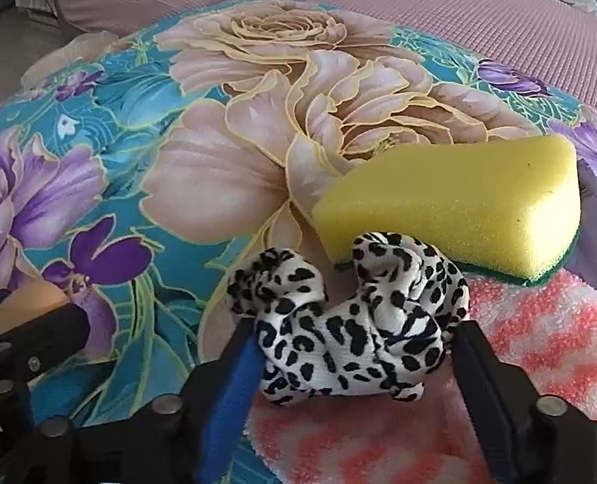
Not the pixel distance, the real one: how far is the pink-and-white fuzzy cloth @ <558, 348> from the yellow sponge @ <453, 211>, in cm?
6.1
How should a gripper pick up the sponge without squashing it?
Gently, by its sides
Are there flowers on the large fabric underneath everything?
Yes, it is printed with large flowers.
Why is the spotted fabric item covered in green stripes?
It isn't; it has black spots on white
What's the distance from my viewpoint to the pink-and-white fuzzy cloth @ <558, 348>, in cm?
11.2
